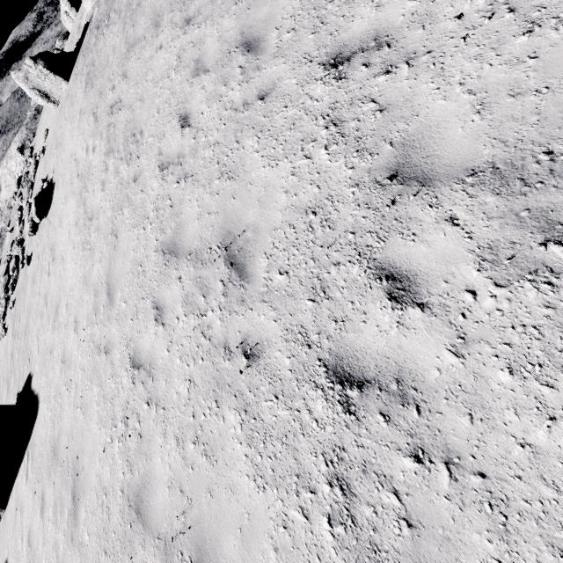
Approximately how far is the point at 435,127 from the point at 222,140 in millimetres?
3604

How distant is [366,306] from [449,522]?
1833mm

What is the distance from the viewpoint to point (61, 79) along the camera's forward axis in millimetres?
16766

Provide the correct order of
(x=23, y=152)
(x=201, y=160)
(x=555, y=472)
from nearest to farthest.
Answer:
1. (x=555, y=472)
2. (x=201, y=160)
3. (x=23, y=152)

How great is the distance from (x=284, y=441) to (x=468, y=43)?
4680mm

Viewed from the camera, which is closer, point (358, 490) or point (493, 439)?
point (493, 439)

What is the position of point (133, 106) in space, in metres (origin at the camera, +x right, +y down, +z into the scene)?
(-4.41, -5.22, 8.37)

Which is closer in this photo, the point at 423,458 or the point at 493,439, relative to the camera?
the point at 493,439

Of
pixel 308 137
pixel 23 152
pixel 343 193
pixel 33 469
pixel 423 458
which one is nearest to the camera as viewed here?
pixel 423 458

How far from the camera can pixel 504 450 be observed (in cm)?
211

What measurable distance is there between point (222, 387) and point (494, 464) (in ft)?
9.76

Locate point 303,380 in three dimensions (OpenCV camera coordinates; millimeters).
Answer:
(243, 1118, 3180)

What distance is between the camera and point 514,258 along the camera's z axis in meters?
2.33

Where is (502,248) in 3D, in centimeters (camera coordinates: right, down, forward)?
(187, -28, 238)

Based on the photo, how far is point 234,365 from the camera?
3807 millimetres

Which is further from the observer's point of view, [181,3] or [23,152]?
[23,152]

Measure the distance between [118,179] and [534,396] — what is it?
9.35 metres

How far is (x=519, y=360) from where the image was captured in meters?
2.17

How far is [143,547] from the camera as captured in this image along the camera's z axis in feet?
13.3

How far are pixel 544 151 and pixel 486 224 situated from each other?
72cm

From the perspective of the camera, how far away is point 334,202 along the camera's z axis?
136 inches

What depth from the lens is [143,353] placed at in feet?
16.8

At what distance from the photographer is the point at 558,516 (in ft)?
6.21
